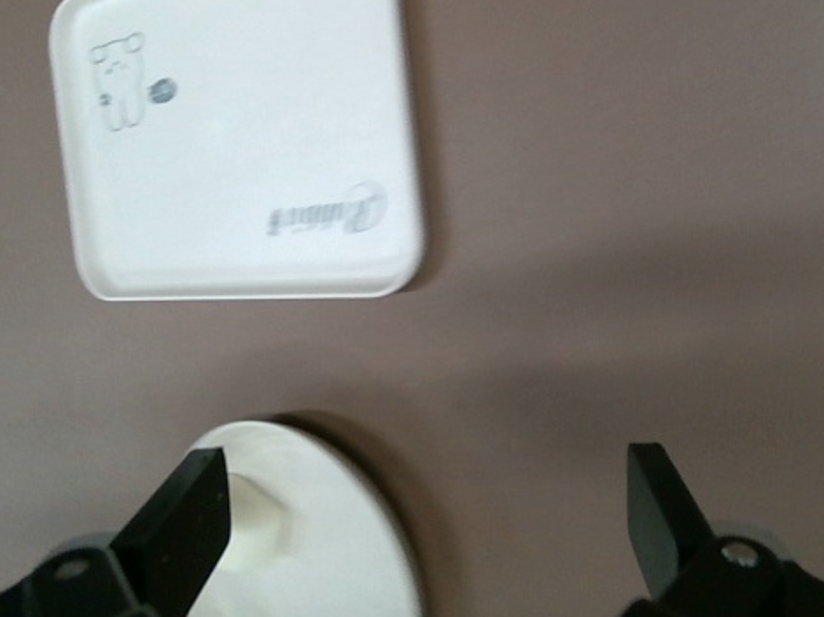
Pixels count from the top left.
in-plane offset from the tool axis to the plate at pixel (329, 558): left by 7.4 cm / down by 17.9 cm
fingers to the plate at pixel (329, 558) forward along the approach axis: 22.6 cm
